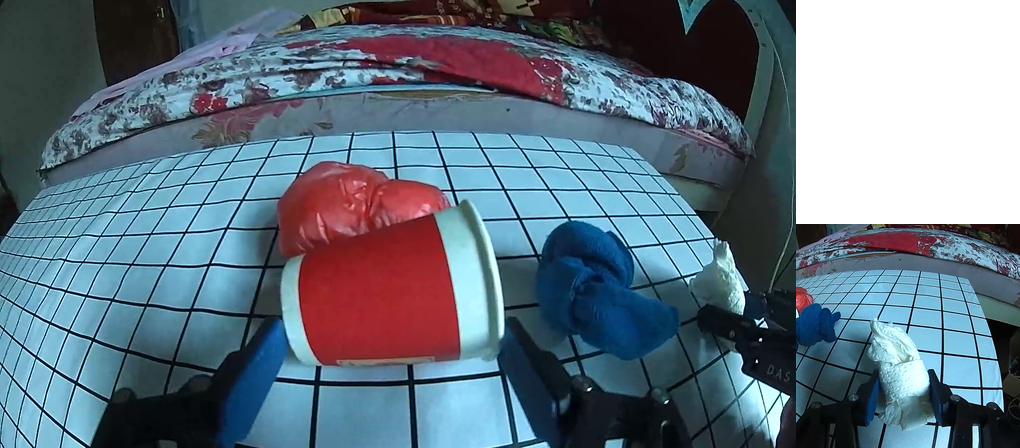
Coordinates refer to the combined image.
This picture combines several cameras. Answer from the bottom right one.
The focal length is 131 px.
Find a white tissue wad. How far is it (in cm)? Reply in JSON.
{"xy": [901, 373], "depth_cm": 8.8}
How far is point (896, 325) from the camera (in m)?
0.17
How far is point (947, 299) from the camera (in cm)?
20.6
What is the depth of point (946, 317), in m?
0.18
